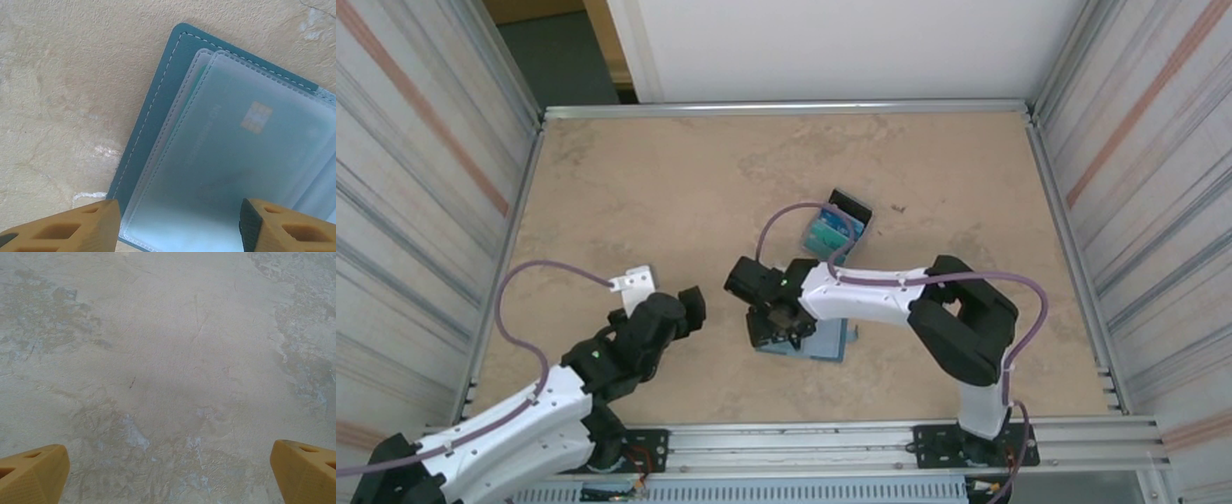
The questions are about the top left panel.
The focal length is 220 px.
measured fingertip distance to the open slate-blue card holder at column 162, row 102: 1.8 inches
